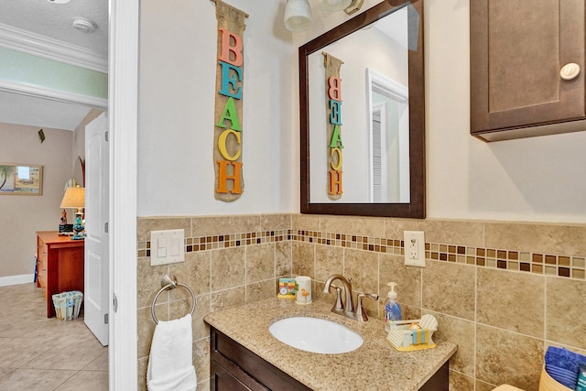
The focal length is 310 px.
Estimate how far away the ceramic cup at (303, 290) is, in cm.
143.8
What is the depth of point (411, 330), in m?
0.999
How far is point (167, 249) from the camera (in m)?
1.208
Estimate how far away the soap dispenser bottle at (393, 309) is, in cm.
111.8
